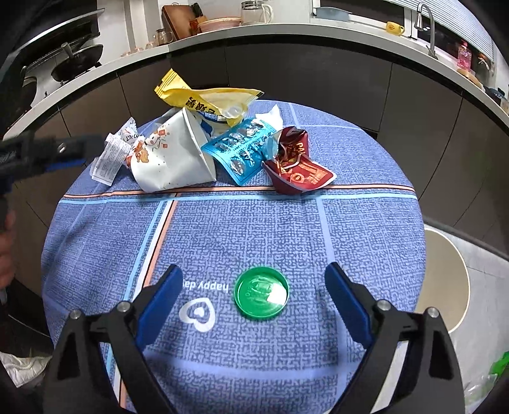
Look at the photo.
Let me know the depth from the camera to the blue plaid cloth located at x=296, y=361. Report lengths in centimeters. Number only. 9.3
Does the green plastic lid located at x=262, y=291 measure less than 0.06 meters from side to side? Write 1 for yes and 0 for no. 1
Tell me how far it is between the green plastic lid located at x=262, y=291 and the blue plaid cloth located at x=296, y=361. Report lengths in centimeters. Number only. 5.4
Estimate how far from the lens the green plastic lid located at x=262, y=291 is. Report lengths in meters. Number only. 0.126
